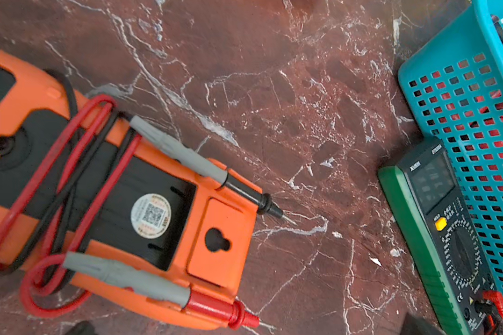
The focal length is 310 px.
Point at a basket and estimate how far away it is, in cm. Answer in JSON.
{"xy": [464, 96], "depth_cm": 28.6}
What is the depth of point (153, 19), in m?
0.217
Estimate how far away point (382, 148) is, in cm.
31.4
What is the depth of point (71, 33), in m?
0.190
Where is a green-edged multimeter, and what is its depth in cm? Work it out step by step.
Pixel: (421, 187)
Edges: (407, 153), (478, 326)
Span in pixels = √((478 − 407)² + (326 − 153)²) = 187 px
Physical span ≈ 16.7 cm
Depth = focal length × physical span / span in pixels = 310 × 16.7 / 187 = 27.7 cm
